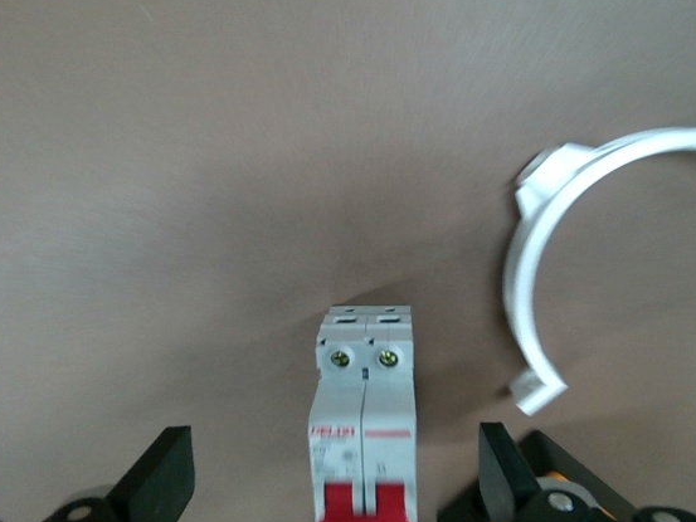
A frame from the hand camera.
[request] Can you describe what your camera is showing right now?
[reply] I see a white circuit breaker with a red switch and a white curved plastic piece on a plain brownish-grey surface, with black gripper parts at the bottom edge.
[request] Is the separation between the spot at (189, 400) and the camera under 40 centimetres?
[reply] Yes
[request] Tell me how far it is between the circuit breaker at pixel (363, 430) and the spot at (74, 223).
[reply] Looks like 15.9 centimetres.
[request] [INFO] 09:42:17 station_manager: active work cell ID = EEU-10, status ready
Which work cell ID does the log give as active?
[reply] The active work cell ID is EEU-10.
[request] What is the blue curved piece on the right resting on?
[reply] It's white, not blue; a plain brownish-grey surface.
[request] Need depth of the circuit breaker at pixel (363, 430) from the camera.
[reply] Looks like 16.5 centimetres.
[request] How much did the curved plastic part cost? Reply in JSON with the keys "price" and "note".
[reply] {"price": null, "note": "The price can't be told from a photo."}
